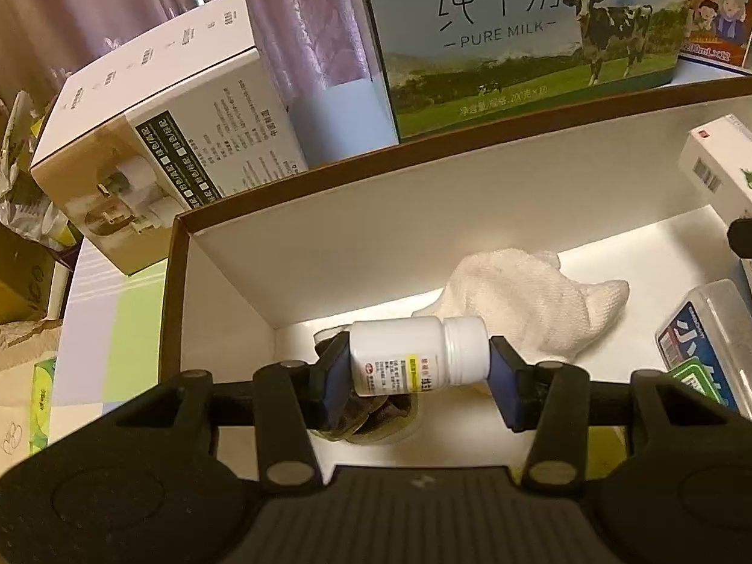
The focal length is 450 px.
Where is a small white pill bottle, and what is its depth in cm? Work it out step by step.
Location: (396, 354)
Edge pixels: (416, 317), (422, 390)
Apparent span = √((422 − 416)² + (390 − 317)²) = 73 px
Actual span ≈ 2.5 cm
Depth = focal length × actual span / apparent span = 450 × 2.5 / 73 = 15.4 cm
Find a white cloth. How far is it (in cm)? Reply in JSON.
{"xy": [549, 316], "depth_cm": 20.5}
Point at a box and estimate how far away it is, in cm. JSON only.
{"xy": [178, 120], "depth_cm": 24.4}
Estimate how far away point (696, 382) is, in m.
0.166
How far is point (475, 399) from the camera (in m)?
0.234
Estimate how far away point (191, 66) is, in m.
0.238
